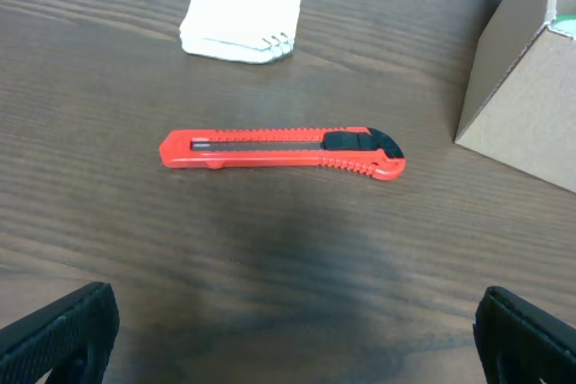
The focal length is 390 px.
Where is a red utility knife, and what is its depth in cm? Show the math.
Position in the image: (359, 150)
Edge pixels: (165, 141), (402, 155)
Size in pixels = sqrt((402 - 165)**2 + (155 - 141)**2) = 237 px
Real size ~ 14.3 cm
Depth = focal length * real size / size in pixels = 390 * 14.3 / 237 = 23.5 cm
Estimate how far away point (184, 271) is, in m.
0.195
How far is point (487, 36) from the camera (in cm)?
30.7
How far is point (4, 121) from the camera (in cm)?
22.9
